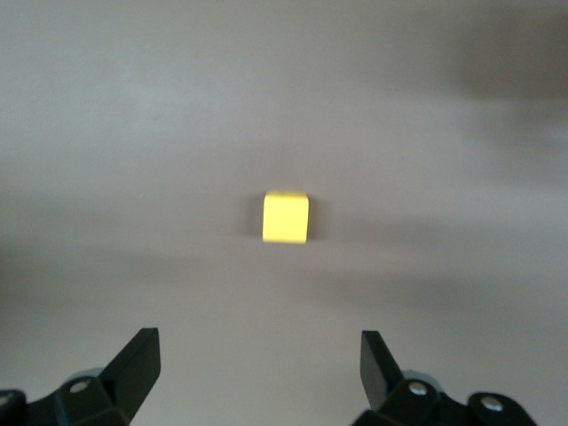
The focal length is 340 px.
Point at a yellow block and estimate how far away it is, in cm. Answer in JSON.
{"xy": [285, 221], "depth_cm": 38.3}
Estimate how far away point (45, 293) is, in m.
0.47
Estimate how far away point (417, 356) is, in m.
0.47
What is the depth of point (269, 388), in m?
0.48
